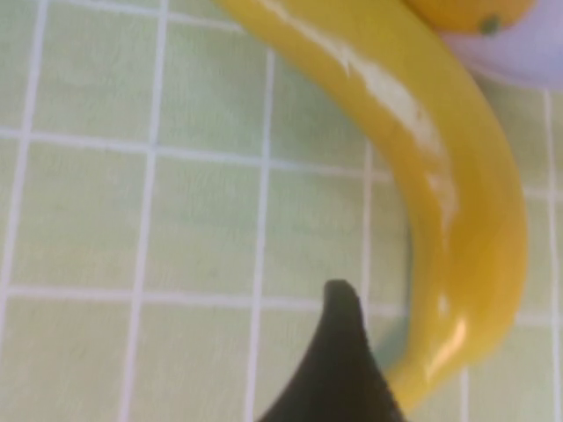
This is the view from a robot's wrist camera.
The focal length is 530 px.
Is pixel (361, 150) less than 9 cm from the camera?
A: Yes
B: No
B: No

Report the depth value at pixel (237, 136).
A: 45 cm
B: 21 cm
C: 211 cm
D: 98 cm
B: 21 cm

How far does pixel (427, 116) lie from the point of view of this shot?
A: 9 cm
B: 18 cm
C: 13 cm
B: 18 cm

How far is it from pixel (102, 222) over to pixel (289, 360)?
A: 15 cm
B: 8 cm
B: 8 cm

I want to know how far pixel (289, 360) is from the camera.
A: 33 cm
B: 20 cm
B: 20 cm

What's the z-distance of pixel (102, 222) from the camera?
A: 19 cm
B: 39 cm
A: 19 cm

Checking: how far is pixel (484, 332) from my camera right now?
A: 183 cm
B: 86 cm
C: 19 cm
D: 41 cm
C: 19 cm

